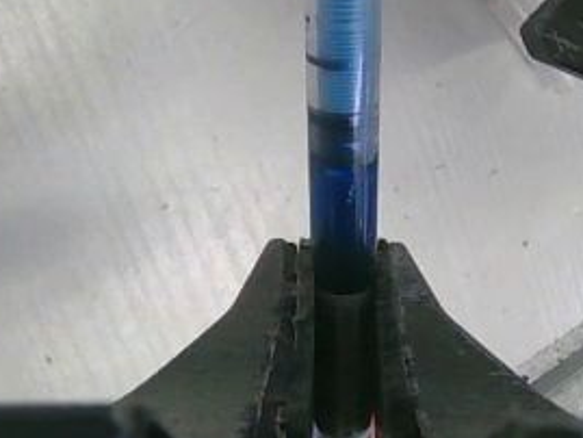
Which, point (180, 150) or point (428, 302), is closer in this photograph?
point (428, 302)

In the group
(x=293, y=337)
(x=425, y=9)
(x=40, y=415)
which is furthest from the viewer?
(x=425, y=9)

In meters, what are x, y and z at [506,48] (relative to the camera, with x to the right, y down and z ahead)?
(0.069, -0.055, 0.268)

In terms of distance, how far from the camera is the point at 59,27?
20.6 centimetres

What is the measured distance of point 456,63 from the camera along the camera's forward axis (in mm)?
260

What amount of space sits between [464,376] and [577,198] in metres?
0.221

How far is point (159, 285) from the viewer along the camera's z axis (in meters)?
0.229

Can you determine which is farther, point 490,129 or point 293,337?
point 490,129

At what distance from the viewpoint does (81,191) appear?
215 millimetres

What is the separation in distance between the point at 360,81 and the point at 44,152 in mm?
124

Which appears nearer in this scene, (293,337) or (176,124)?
(293,337)

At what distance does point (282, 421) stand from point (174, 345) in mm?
157

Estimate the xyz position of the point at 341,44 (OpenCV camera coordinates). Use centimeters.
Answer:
(0.6, -2.1, 10.3)

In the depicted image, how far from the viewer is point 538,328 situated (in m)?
0.292

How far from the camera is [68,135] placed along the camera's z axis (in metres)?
0.212

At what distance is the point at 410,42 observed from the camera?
251mm

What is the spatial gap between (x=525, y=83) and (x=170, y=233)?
5.01 inches

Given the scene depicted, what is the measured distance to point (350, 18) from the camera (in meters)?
0.101

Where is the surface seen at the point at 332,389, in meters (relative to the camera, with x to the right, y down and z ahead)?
(0.006, 0.024, 0.123)

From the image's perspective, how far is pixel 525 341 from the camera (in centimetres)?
29.1

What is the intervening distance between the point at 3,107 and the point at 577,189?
0.622 ft

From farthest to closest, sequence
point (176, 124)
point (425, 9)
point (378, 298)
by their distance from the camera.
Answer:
point (425, 9) → point (176, 124) → point (378, 298)
